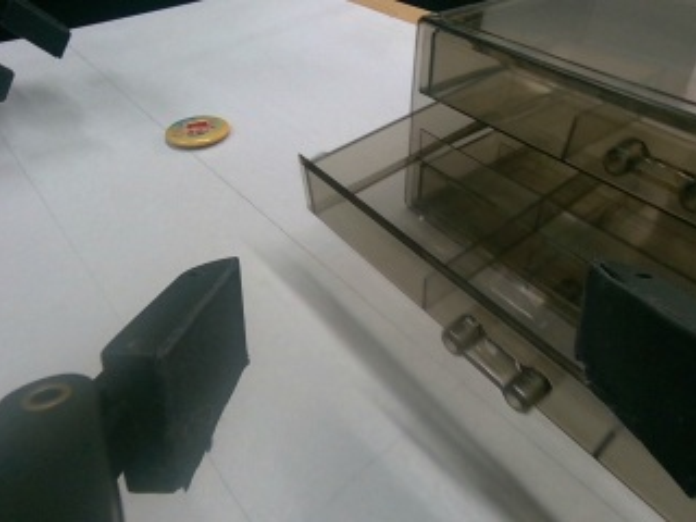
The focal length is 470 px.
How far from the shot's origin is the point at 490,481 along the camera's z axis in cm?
16.3

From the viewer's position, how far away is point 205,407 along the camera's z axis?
3.11 inches

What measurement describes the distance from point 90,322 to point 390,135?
0.532 feet

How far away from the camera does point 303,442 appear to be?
0.580ft

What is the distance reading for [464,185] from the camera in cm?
23.1

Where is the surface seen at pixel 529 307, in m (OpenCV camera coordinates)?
(0.083, 0.021, 0.213)

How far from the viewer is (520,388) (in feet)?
0.433

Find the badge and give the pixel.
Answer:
(199,131)

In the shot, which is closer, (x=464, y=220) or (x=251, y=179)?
(x=464, y=220)

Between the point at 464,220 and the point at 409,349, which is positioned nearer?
the point at 409,349

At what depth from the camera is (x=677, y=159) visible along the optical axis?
0.141 m

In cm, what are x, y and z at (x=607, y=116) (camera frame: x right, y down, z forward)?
(8.7, -4.8, 15.3)

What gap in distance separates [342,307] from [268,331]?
0.035m

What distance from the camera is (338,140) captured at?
333mm

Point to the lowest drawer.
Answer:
(420, 231)

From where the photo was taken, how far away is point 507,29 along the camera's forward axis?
7.48 inches

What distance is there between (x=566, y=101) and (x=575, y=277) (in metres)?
0.077

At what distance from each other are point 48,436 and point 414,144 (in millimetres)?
204
